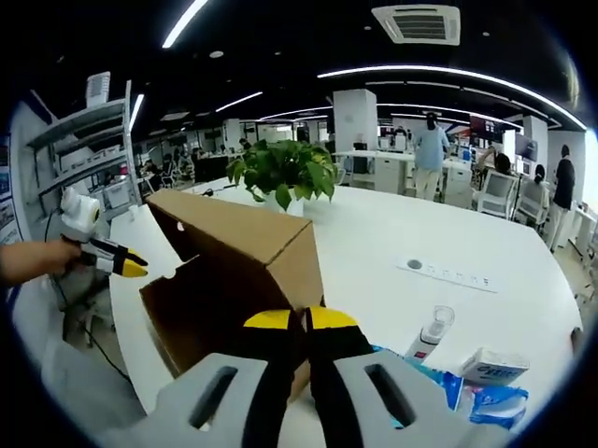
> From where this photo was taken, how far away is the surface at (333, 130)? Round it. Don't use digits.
Five hundred sixty centimetres
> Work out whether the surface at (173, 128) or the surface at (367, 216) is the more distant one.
The surface at (173, 128)
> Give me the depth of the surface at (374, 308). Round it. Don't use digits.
Thirty-two centimetres
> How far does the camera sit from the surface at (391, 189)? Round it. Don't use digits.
Two hundred eighty-eight centimetres
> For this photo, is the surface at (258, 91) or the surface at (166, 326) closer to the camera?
The surface at (166, 326)
